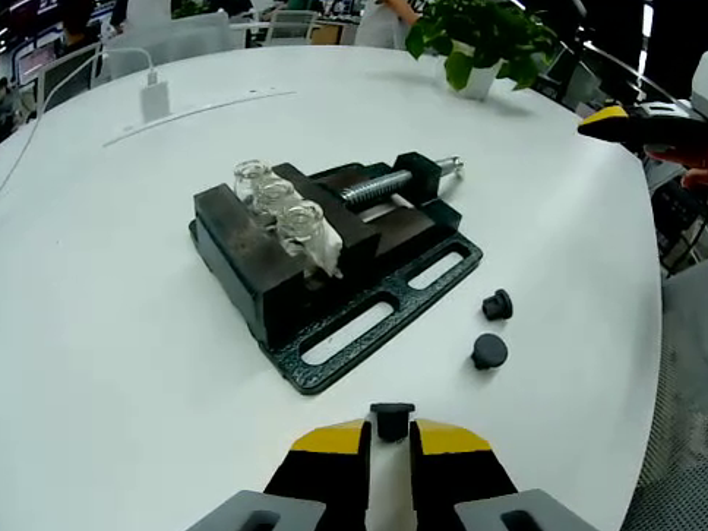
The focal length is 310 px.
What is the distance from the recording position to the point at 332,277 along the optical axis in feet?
0.454

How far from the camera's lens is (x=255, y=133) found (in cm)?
29.8

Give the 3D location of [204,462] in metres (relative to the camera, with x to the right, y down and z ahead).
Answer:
(-0.063, 0.077, 0.096)

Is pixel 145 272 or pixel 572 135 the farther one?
pixel 572 135

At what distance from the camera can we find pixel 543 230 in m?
0.254

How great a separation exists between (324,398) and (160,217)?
0.172 metres

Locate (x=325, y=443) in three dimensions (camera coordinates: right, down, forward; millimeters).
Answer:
(-10, 54, 84)

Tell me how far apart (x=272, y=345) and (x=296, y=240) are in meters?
0.047

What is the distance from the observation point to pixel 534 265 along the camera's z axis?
212 mm

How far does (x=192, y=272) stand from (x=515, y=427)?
0.633 feet

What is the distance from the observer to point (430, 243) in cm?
18.9

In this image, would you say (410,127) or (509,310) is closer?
(509,310)

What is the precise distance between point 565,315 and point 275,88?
49.9 cm

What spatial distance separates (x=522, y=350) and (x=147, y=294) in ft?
0.717

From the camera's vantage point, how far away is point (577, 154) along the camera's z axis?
1.786 ft

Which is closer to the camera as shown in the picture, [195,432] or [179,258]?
[195,432]

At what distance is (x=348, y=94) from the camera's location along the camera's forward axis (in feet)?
1.474

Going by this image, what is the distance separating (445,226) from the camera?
0.190m

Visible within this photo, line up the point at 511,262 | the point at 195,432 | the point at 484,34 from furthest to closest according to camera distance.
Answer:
the point at 484,34 → the point at 511,262 → the point at 195,432

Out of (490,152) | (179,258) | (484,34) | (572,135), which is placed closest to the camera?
(179,258)

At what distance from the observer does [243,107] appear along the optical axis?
0.361 metres

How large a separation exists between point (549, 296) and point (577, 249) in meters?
0.101

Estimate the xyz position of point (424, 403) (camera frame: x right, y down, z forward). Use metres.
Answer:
(0.032, 0.063, 0.129)
